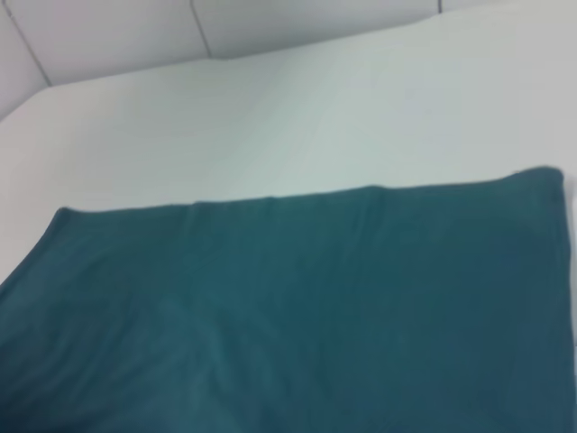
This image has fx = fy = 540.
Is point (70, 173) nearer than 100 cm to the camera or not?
yes
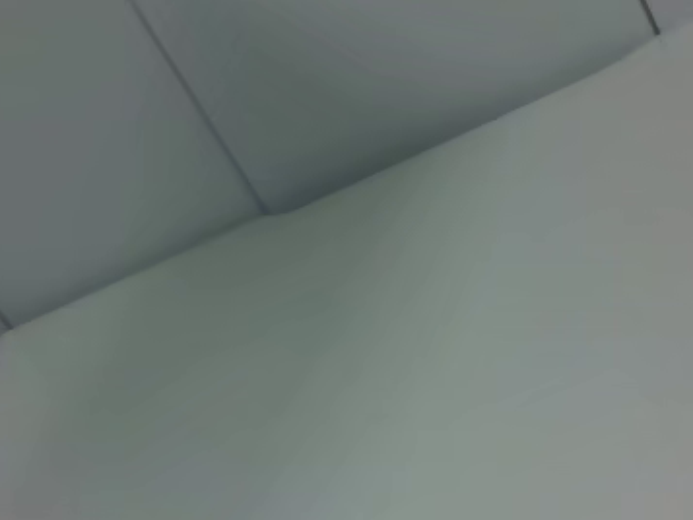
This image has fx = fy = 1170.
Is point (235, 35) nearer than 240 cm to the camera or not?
yes
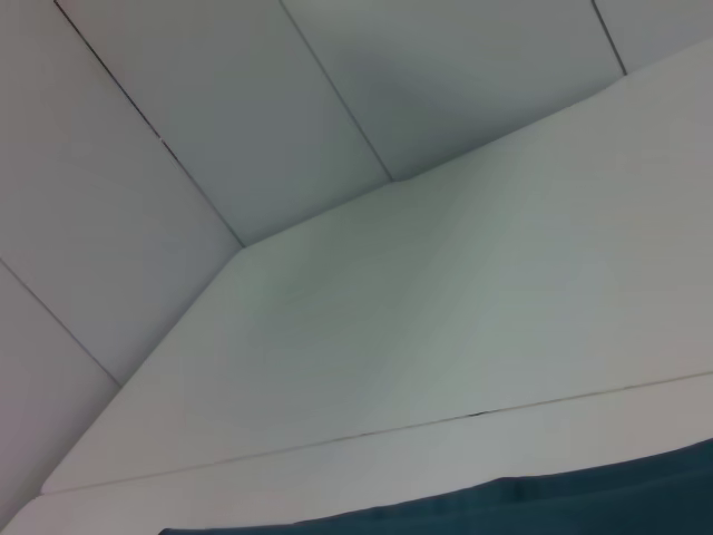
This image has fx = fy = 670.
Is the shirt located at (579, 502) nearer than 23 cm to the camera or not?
no
